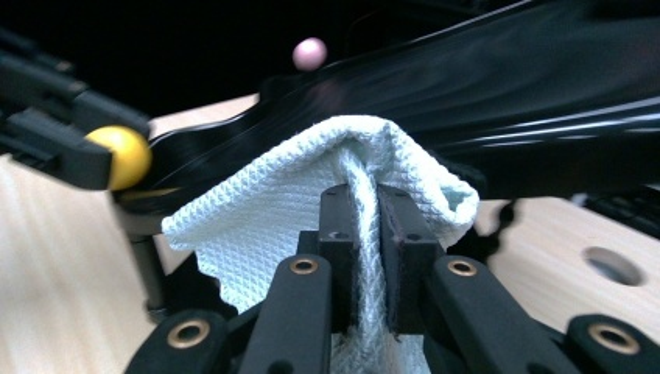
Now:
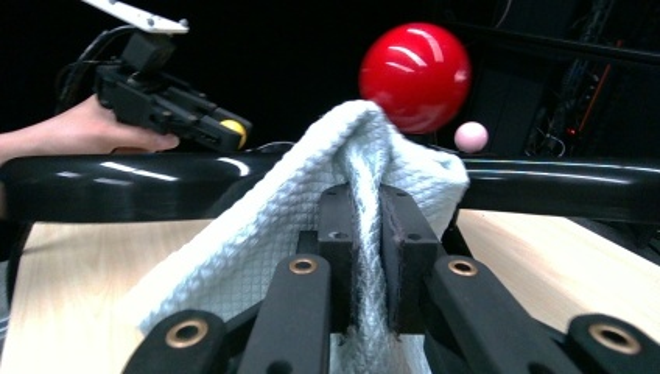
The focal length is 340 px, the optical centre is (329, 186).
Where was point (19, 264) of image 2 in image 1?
out of view
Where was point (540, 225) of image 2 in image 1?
hidden
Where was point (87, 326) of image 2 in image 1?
out of view
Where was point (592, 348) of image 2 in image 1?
on the gripper
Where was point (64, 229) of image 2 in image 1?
out of view
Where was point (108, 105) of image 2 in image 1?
out of view
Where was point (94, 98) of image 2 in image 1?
out of view
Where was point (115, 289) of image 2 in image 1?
out of view
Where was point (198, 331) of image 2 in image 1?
on the gripper
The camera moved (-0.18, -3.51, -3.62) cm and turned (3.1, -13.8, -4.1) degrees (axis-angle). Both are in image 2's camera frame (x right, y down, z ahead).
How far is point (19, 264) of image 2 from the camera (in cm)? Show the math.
Same point in image 1: out of view, so can't triangulate
Estimated depth ≈ 36.9 cm
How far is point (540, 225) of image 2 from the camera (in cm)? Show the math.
Same point in image 1: hidden, so can't triangulate
Estimated depth ≈ 43.4 cm
